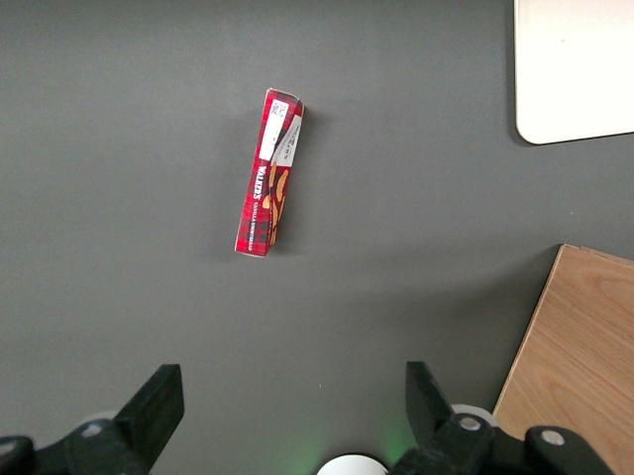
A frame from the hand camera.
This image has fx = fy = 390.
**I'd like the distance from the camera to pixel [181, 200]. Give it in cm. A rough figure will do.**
60 centimeters.

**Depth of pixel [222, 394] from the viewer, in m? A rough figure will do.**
0.68 meters.

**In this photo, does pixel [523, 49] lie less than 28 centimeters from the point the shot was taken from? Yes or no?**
No.

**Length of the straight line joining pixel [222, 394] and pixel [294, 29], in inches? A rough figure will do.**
24 inches.

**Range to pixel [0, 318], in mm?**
657 millimeters.

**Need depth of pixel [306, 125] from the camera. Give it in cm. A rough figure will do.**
57 centimeters.

